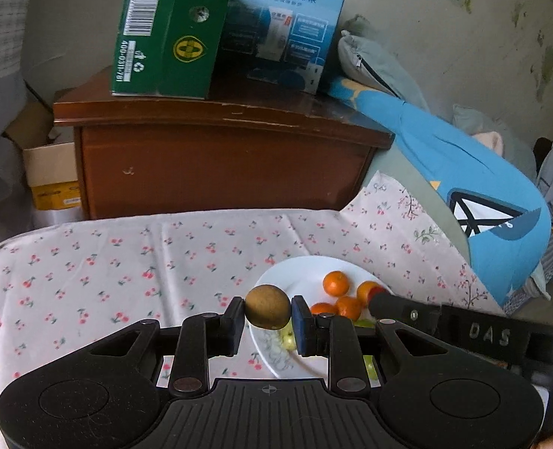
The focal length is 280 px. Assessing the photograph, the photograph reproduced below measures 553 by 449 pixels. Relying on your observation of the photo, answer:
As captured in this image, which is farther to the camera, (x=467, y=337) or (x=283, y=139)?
(x=283, y=139)

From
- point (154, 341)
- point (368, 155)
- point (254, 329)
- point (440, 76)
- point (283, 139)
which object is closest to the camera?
point (154, 341)

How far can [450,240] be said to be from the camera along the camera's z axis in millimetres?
332

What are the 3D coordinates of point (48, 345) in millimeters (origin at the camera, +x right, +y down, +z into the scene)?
(-215, 111, 178)

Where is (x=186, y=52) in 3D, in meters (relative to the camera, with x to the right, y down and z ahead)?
(-0.093, -0.183, 0.245)

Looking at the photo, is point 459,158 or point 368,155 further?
point 368,155

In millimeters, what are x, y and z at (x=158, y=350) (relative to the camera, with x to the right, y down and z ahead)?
(-40, 42, 81)

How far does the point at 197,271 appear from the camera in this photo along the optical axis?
0.310m

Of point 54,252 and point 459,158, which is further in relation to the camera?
point 459,158

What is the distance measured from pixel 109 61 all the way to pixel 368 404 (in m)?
0.769

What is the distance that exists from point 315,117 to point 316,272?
20.3cm

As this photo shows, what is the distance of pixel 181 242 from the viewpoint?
336 mm

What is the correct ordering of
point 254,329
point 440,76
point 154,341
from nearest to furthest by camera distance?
point 154,341
point 254,329
point 440,76

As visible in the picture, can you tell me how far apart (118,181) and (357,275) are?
337 mm

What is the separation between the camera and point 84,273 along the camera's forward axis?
25.7cm

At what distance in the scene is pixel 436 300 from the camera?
1.132 ft

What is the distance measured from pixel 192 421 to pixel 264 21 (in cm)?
59.9

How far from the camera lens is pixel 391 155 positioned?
1.428ft

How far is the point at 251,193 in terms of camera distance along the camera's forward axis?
41.3 centimetres

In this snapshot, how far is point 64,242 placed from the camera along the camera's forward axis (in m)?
0.276

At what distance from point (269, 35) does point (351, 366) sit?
577mm

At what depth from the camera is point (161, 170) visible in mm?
331

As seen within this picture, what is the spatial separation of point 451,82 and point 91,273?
4.053ft
